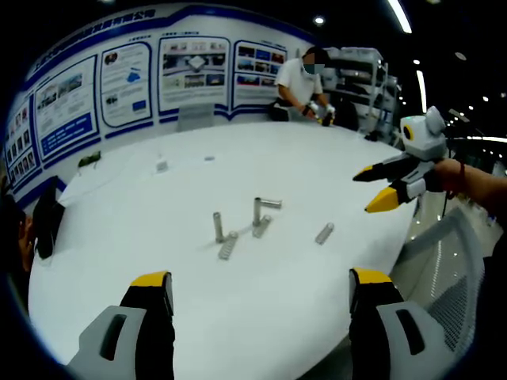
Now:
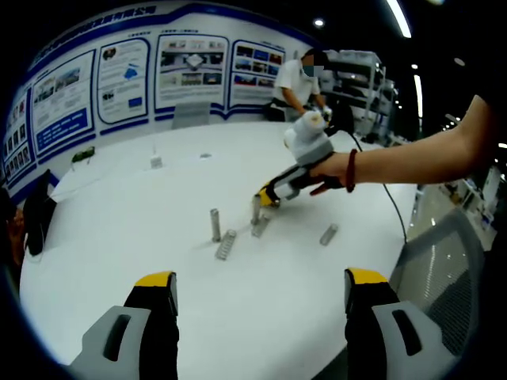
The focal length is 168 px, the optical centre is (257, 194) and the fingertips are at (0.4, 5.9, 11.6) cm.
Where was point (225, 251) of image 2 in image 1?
[228, 252]
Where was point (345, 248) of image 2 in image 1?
[342, 246]
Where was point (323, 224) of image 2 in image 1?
[322, 224]
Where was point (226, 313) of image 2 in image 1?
[226, 310]
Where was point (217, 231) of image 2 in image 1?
[220, 233]
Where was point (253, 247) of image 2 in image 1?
[254, 247]
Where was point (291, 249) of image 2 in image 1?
[291, 249]
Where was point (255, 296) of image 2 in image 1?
[254, 293]
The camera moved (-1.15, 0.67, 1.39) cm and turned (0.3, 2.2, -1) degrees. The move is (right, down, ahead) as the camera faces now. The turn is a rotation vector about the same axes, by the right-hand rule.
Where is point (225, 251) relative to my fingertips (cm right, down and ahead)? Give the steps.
Same point in image 1: (228, 252)
Lens distortion: small
Without the rotation = (228, 252) rotated by (-0.3, -2.2, 1) degrees = (220, 253)
Disparity in x = 220 − 225 = -5 px, too small to triangulate
Depth by eye ≈ 23.6 cm
Right of the camera ≈ -4.7 cm
Down from the camera ≈ 8.6 cm
Offset = (right, down, depth) − fingertips = (-4.7, 8.6, 23.6) − (0.4, 5.9, 11.6) = (-5.1, 2.7, 12.0) cm
If I closed now, would that point be between the fingertips? no
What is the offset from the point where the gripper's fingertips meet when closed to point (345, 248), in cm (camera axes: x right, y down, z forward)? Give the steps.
Same point in image 1: (342, 246)
Lens distortion: large, but it has little effect on this depth
Without the rotation = (342, 246) rotated by (-0.3, -2.2, 1) degrees = (333, 247)
Disparity in x = 333 − 345 = -12 px
Pixels from centre = 333 − 257 = 76 px
Depth = (focal length × move right − pixels from centre × move ahead) / disparity = (168 × (-1.15) − 76 × 1.39) / (-12) = (-193.2 − 105.64) / (-12) = -298.84 / (-12) = 24.9 cm
Right of the camera ≈ 15.1 cm
Down from the camera ≈ 9.3 cm
Offset = (right, down, depth) − fingertips = (15.1, 9.3, 24.9) − (0.4, 5.9, 11.6) = (14.7, 3.4, 13.3) cm
If I closed now, would that point be between the fingertips? no
